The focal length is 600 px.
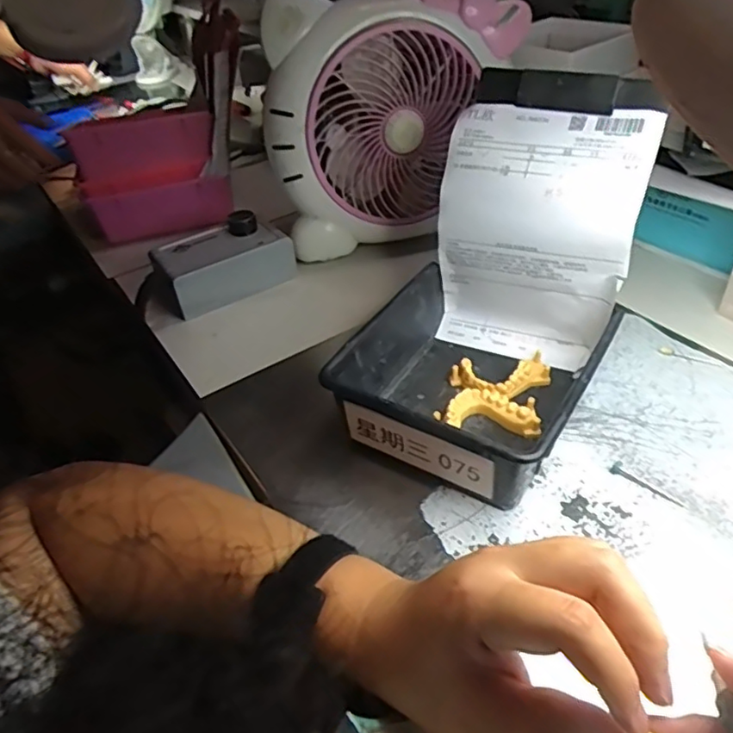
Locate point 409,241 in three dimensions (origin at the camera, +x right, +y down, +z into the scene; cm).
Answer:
(4.8, -13.9, 66.4)

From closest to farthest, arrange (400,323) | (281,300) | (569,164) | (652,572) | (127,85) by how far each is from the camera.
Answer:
(652,572), (569,164), (400,323), (281,300), (127,85)

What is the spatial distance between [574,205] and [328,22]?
0.291m

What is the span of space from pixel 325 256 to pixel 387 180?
10.4 centimetres

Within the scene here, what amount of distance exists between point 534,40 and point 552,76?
0.212m

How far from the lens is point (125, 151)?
634 mm

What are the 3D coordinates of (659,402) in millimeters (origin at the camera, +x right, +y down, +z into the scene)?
(226, 28, 461)

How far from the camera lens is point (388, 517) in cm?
39.6

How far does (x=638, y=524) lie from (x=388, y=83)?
479 mm

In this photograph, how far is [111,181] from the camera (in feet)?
2.125

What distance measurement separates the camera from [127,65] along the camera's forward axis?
1.426 meters

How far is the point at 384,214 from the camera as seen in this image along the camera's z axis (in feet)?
2.140

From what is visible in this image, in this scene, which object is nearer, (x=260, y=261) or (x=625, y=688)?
(x=625, y=688)

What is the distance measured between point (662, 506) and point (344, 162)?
17.04 inches

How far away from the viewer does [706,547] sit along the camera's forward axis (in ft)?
1.188

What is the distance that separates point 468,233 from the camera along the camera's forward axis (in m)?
0.482

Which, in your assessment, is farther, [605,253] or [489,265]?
[489,265]

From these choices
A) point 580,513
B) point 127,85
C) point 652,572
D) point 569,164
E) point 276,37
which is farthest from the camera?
point 127,85

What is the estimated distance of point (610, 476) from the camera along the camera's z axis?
0.410 m

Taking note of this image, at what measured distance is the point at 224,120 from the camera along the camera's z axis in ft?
2.260

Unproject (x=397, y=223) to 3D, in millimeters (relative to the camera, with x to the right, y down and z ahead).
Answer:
(34, -158, 658)

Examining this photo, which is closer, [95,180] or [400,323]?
[400,323]

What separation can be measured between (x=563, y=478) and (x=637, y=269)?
28.5cm
